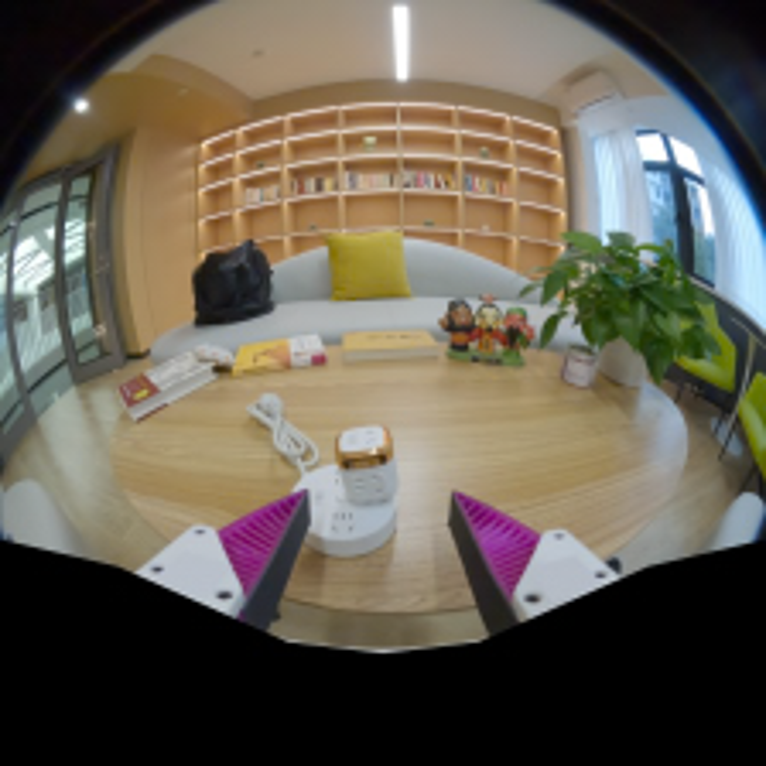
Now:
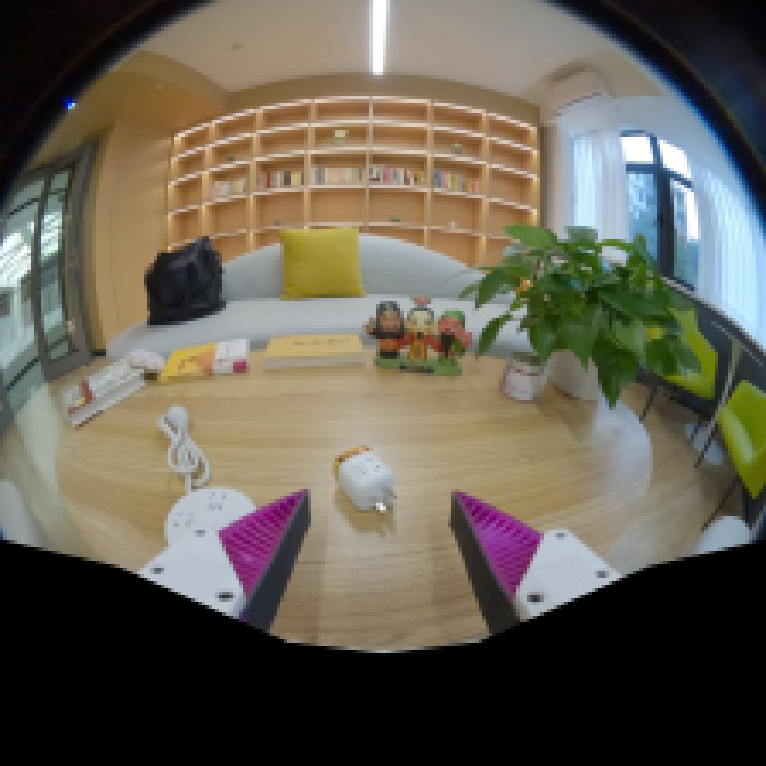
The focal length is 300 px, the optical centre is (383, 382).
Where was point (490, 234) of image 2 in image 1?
[522, 237]
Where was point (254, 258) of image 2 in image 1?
[300, 261]
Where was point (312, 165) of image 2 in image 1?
[345, 172]
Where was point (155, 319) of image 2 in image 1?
[203, 320]
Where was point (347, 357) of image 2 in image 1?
[422, 350]
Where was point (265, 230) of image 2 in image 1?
[300, 236]
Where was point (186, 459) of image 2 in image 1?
[290, 444]
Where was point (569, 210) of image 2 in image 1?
[594, 211]
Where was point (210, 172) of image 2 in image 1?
[240, 179]
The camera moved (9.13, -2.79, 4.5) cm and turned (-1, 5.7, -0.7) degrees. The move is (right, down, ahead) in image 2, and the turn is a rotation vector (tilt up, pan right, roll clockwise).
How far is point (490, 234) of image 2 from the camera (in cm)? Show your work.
Same point in image 1: (522, 237)
Lens distortion: too large to triangulate
Depth by eye ≈ 257.5 cm
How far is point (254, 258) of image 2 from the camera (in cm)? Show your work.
Same point in image 1: (300, 261)
Lens distortion: too large to triangulate
Depth by eye ≈ 135.1 cm
